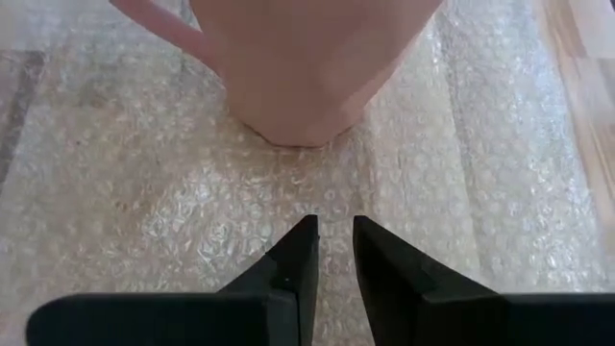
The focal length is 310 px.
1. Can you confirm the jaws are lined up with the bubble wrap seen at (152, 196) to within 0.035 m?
no
